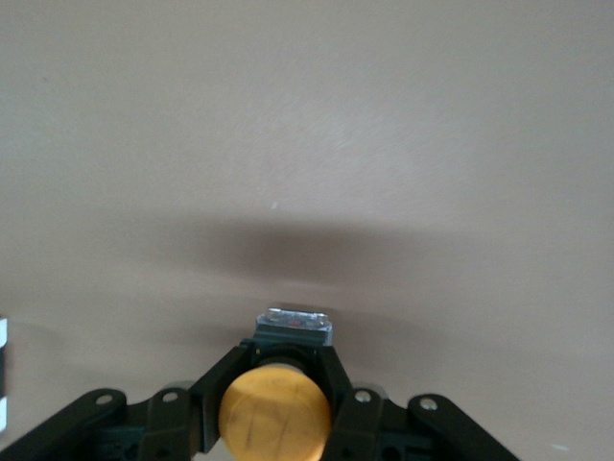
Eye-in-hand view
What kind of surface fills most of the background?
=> A plain, pale greyish-beige surface
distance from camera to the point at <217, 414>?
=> About 10.6cm from the camera.
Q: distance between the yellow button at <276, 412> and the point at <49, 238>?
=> Straight line: 19.0cm.
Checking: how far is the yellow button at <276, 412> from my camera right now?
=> Close to 11.4cm.
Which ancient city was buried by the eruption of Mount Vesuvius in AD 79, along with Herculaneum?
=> Pompeii was buried by that eruption.
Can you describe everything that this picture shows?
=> A plain, pale surface with a soft dark shadow across it fills most of the view. At the bottom is a black mechanical part with angled arms, silver-coloured screws and a clear piece at its tip, along with something yellow-orange in the middle. A bit of a black and white object shows at the left edge.
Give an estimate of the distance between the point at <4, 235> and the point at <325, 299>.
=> They're about 19.8cm apart.
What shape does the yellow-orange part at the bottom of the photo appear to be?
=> It looks round, like a disc or ball.
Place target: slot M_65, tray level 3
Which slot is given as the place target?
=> The place target is slot M_65.
